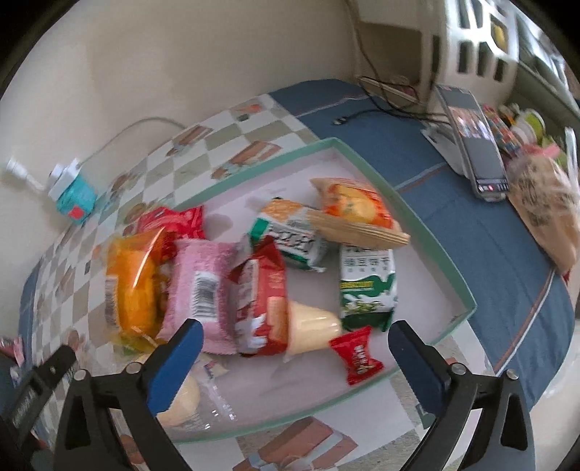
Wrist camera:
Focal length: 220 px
(1) distance from pixel (259, 67) to pixel (352, 295) (inches)?
Solution: 19.8
(2) Estimate how far from the lens pixel (194, 426) is. Give it in inches.
Solution: 5.5
(3) Which sits in front relative to the camera, pixel (259, 67) or pixel (311, 400)?
Solution: pixel (311, 400)
(4) What's the straight distance from pixel (311, 400) over to pixel (461, 313) (inches)?
Solution: 5.5
(5) Depth check: is pixel (398, 101) in front of pixel (430, 281) from the camera's point of view? Write 1 for yes and 0 for no.
Solution: 0
(6) Where along the depth axis is pixel (352, 295), counting from the camera (inches)?
Solution: 5.9
(7) How far off is pixel (461, 313) from whoever took this picture (inches)?
Solution: 5.6
(8) Could you work out the distance between pixel (430, 281) and pixel (398, 101) (inches)?
Solution: 14.6
